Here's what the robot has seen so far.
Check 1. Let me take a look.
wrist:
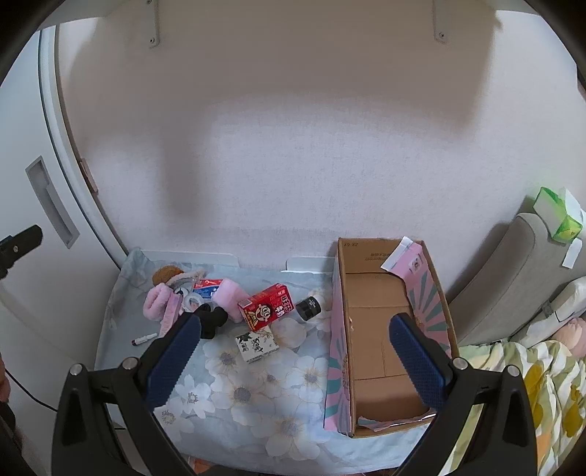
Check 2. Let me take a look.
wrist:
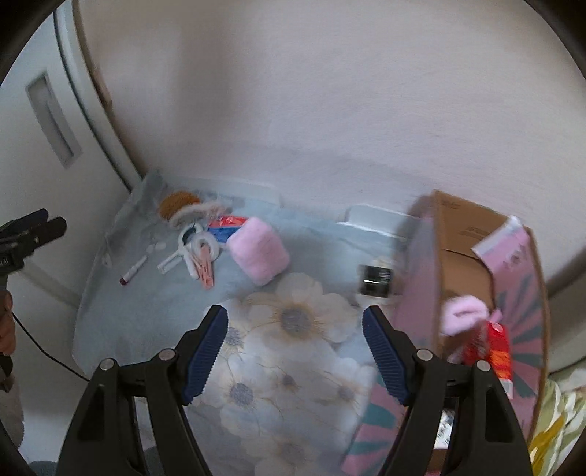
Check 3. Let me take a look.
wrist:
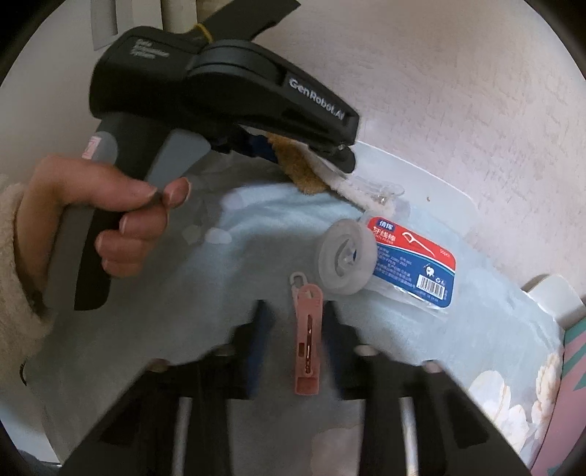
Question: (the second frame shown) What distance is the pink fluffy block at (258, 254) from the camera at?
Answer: 27.6 centimetres

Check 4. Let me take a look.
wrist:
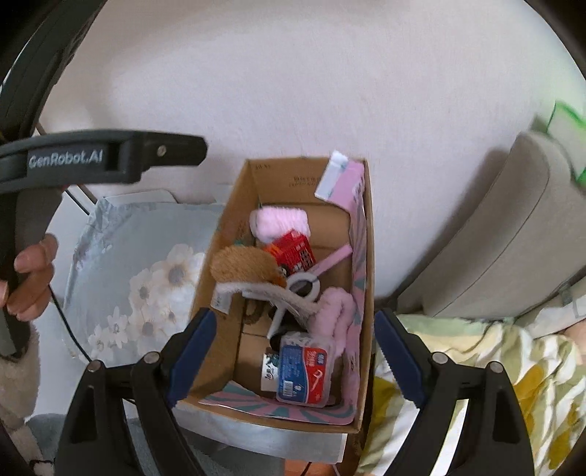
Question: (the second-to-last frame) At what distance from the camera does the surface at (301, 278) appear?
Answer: 18.5 centimetres

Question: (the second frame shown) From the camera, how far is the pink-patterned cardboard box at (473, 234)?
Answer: 23.8 centimetres

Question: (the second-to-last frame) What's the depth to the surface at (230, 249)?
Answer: 20.2 centimetres

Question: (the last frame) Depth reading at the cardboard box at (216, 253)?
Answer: 23.5 centimetres

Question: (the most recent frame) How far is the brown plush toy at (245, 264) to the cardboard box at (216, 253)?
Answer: 3.7 centimetres

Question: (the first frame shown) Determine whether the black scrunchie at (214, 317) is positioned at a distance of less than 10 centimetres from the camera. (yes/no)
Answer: no

